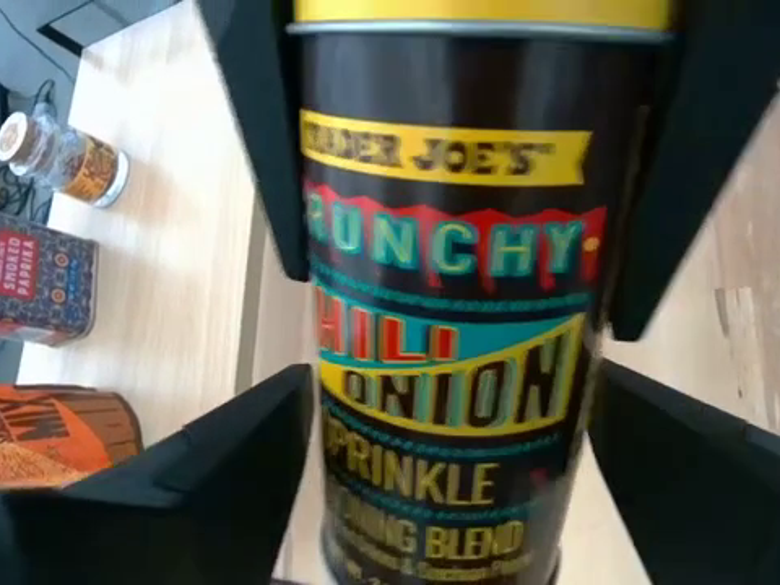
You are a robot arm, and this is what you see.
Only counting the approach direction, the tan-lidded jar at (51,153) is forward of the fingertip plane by 0.21 metres.
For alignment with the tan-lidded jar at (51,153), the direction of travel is left.
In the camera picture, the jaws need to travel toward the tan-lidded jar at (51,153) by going up.
